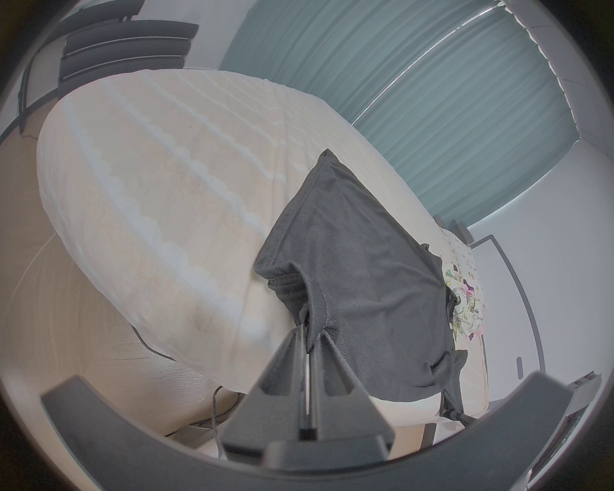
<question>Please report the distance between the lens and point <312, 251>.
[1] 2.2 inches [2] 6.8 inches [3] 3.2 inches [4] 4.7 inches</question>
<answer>2</answer>
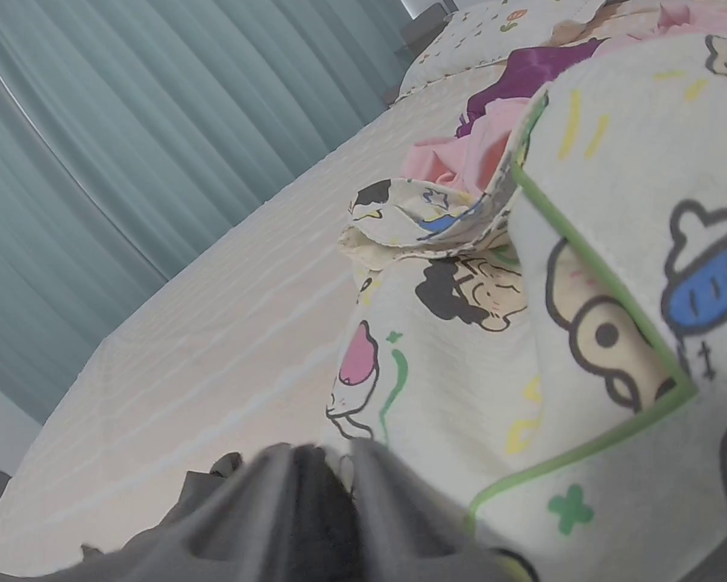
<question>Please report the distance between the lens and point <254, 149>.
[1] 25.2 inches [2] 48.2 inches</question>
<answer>2</answer>
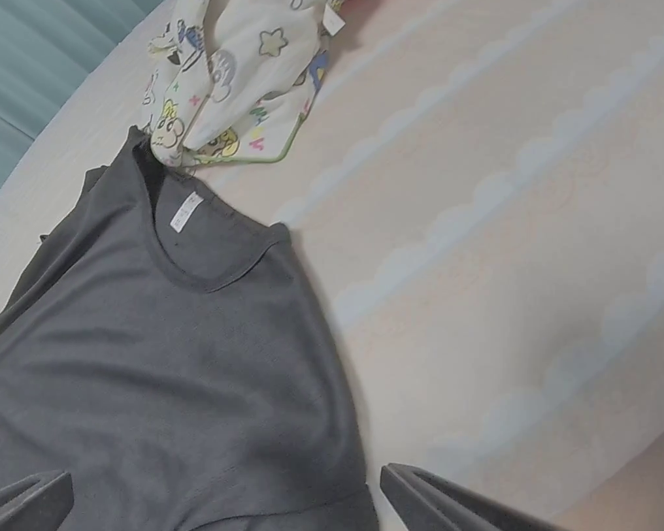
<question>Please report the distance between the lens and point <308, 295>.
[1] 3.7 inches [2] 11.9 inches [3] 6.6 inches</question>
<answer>3</answer>
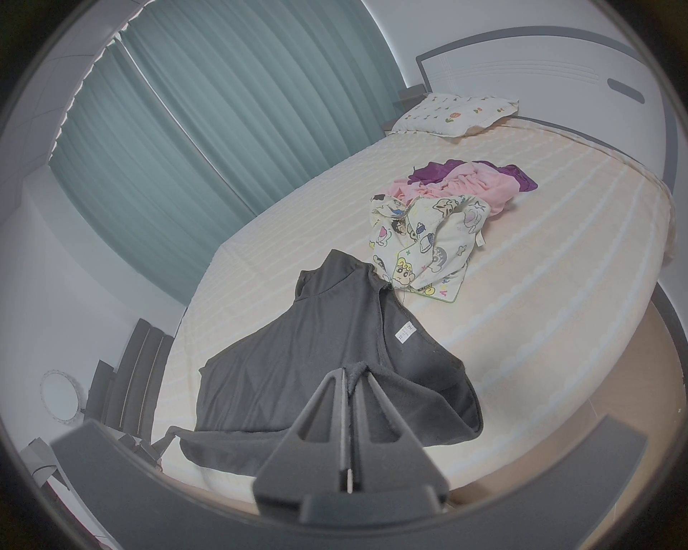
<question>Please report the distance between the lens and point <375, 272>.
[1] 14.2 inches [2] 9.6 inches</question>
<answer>1</answer>
